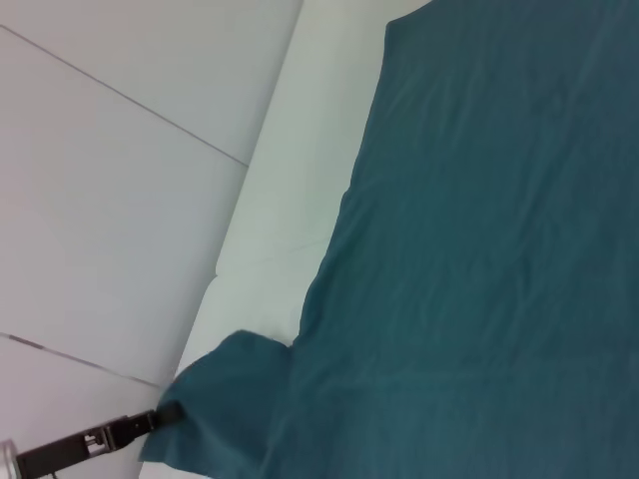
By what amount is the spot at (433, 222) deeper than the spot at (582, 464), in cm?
19.5cm
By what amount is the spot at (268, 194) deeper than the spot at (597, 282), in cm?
50.6cm
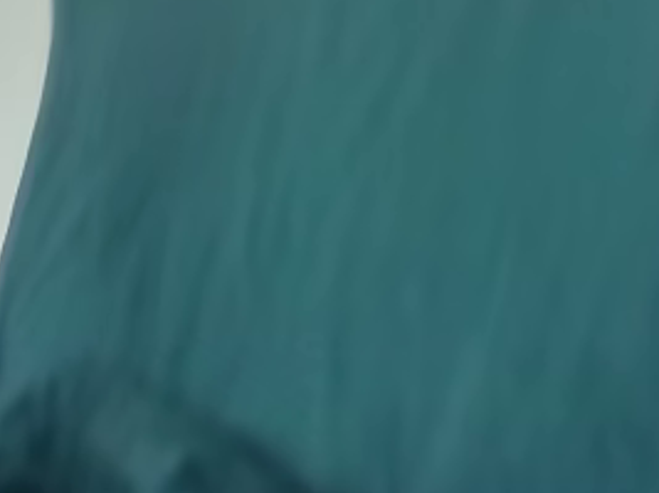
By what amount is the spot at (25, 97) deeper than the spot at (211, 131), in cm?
13.1cm
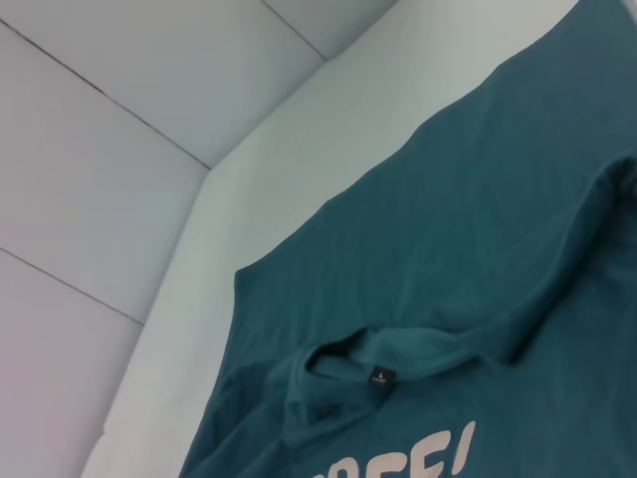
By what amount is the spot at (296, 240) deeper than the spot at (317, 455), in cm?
25.3cm
